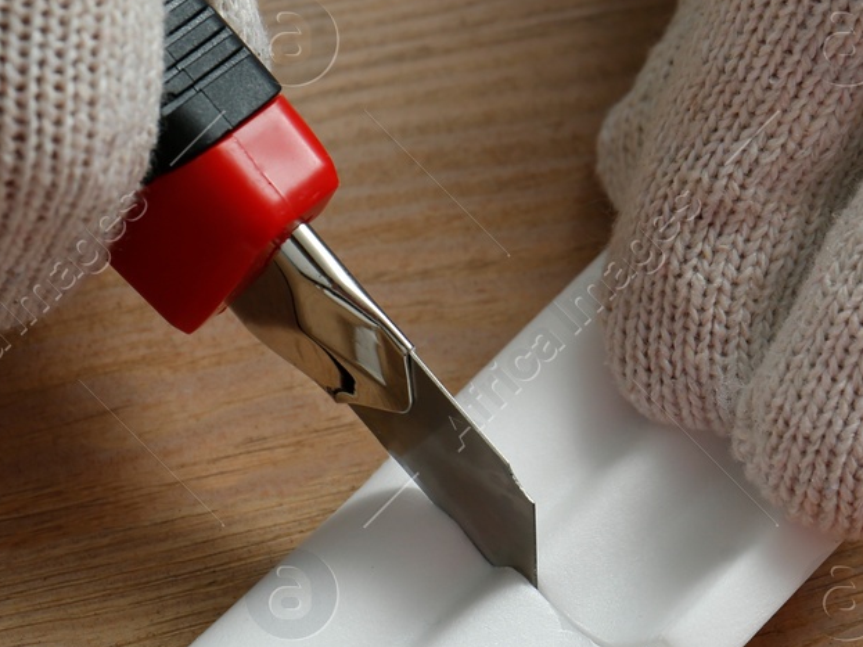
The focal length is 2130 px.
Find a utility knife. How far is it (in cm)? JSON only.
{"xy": [291, 270], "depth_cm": 20.3}
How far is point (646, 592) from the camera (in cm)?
22.2
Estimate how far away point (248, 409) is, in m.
0.235
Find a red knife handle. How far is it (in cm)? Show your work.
Position in the image: (215, 169)
Endpoints: (193, 329), (229, 27)
Apparent size = √((229 - 193)² + (329 - 27)²) = 304 px
Physical size ≈ 2.8 cm
Depth = focal length × physical size / apparent size = 2130 × 2.8 / 304 = 19.6 cm
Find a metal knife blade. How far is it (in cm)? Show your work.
Position in the image: (391, 392)
Endpoints: (270, 259), (536, 579)
Apparent size = √((536 - 270)² + (579 - 259)²) = 416 px
Physical size ≈ 4.1 cm
Depth = focal length × physical size / apparent size = 2130 × 4.1 / 416 = 21.0 cm
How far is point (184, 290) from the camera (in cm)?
20.1
